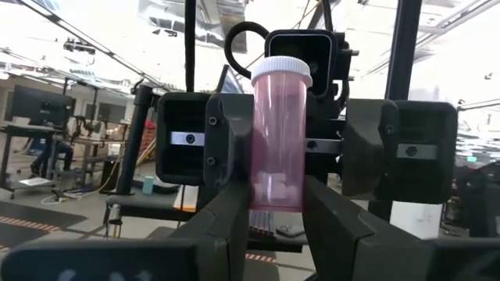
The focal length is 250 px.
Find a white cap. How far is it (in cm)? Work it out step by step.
Pixel: (285, 63)
Edges: (252, 71), (309, 71)
Apparent span = 309 - 252 = 57 px
Actual span ≈ 2.4 cm
Distance from the camera = focal length * actual span / apparent span = 250 * 2.4 / 57 = 10.5 cm
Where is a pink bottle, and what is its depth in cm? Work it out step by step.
Pixel: (282, 80)
Edges: (280, 211), (282, 56)
Apparent span = sqrt((282 - 280)^2 + (211 - 56)^2) = 155 px
Actual span ≈ 6.2 cm
Distance from the camera = focal length * actual span / apparent span = 250 * 6.2 / 155 = 10.0 cm
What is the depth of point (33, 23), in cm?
384.6
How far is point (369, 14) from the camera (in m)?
3.106
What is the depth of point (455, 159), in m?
0.152
